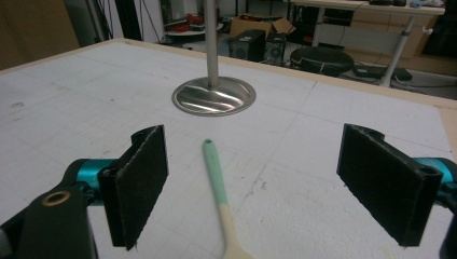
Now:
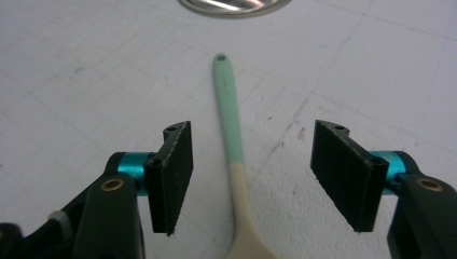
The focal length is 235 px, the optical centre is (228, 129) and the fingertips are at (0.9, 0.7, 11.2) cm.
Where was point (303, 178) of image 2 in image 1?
[266, 211]
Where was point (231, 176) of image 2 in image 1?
[221, 213]
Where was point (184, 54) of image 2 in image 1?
[182, 140]
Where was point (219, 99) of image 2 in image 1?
[208, 167]
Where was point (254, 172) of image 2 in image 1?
[235, 210]
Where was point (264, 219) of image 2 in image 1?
[244, 238]
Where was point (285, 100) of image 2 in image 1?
[251, 166]
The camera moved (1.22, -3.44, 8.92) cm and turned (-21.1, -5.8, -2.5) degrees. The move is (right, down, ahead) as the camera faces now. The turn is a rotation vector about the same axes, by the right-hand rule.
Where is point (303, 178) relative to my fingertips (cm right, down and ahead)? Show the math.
In image 1: (266, 211)
Lens distortion: small
Without the rotation = (266, 211) rotated by (21.1, 5.8, 2.5) degrees = (287, 124)
Disparity in y = 124 - 178 = -54 px
Pixels from centre = 124 - 129 = -5 px
Depth = (focal length * move down - pixels from centre * move ahead) / disparity = (235 * (-3.44) - (-5) * 8.92) / (-54) = (-808.4 - (-44.6)) / (-54) = -763.8 / (-54) = 14.1 cm
Right of the camera = (x - centre x) * depth / focal length = (303 - 228) * 14.1 / 235 = 4.5 cm
Down from the camera = (y - centre y) * depth / focal length = (178 - 129) * 14.1 / 235 = 2.9 cm
Offset = (right, down, depth) - fingertips = (4.5, 2.9, 14.1) - (0.9, 0.7, 11.2) = (3.6, 2.2, 2.9) cm
Would the fingertips close on that exact spot? no
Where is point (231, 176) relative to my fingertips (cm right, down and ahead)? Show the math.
In image 1: (221, 213)
Lens distortion: small
Without the rotation = (221, 213) rotated by (21.1, 5.8, 2.5) degrees = (243, 123)
Disparity in y = 123 - 176 = -53 px
Pixels from centre = 123 - 129 = -6 px
Depth = (focal length * move down - pixels from centre * move ahead) / disparity = (235 * (-3.44) - (-6) * 8.92) / (-53) = (-808.4 - (-53.52)) / (-53) = -754.88 / (-53) = 14.2 cm
Right of the camera = (x - centre x) * depth / focal length = (231 - 228) * 14.2 / 235 = 0.2 cm
Down from the camera = (y - centre y) * depth / focal length = (176 - 129) * 14.2 / 235 = 2.8 cm
Offset = (right, down, depth) - fingertips = (0.2, 2.8, 14.2) - (0.9, 0.7, 11.2) = (-0.7, 2.1, 3.0) cm
Would the fingertips close on that exact spot? no
